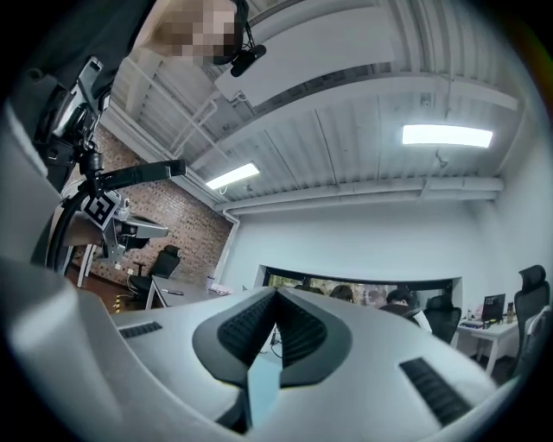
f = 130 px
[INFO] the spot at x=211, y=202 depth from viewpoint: 2.83 meters
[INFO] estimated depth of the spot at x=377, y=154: 1.40 meters
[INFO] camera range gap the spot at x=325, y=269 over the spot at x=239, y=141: 0.43 meters
